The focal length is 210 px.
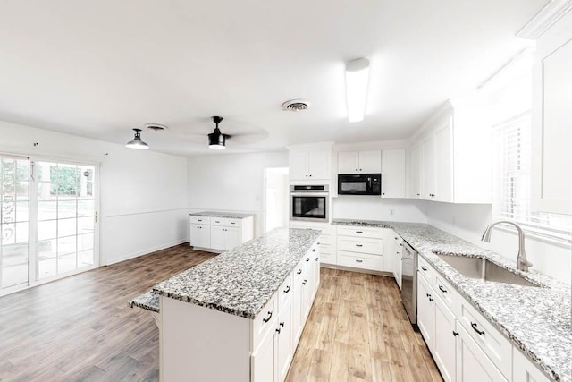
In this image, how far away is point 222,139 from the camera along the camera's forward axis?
2.67 metres

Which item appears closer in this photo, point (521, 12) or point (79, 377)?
point (521, 12)

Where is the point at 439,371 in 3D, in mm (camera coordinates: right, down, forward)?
(1273, 1500, 1747)

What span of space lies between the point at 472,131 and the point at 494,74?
58 centimetres

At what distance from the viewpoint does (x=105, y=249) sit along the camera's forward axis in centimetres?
411

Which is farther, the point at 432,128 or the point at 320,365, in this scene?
the point at 432,128

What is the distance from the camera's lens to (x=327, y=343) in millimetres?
2078

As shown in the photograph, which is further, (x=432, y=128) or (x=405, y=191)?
(x=405, y=191)

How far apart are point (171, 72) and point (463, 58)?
6.90ft

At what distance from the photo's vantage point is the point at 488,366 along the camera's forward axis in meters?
1.08

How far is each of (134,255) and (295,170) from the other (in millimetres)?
3984

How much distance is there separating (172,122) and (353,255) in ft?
11.7

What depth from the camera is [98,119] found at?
2758mm

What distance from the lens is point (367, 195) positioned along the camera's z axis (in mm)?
4023

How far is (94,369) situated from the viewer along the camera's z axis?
1757 mm

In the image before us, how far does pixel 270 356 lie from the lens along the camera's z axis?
51.8 inches

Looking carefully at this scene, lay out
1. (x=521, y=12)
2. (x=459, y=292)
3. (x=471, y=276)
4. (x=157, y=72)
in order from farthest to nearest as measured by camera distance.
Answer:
(x=471, y=276) → (x=157, y=72) → (x=459, y=292) → (x=521, y=12)

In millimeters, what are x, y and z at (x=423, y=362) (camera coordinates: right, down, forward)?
(1205, 1507, 1847)

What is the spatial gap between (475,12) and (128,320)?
3.90 meters

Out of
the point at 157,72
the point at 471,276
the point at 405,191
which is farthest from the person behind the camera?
the point at 405,191

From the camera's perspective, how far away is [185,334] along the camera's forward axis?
125cm

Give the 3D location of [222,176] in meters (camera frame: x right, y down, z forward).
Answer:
(-1.66, -0.38, 5.55)

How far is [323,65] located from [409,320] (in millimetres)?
2813
